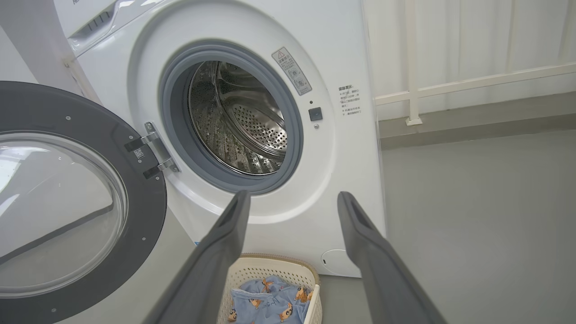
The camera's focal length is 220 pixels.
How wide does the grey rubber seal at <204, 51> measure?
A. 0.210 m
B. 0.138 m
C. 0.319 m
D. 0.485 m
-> C.
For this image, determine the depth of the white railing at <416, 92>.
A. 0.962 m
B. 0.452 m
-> A.
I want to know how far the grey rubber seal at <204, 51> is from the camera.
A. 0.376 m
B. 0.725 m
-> A.
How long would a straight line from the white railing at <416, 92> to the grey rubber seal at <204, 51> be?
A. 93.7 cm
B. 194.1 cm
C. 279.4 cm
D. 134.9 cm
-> A.
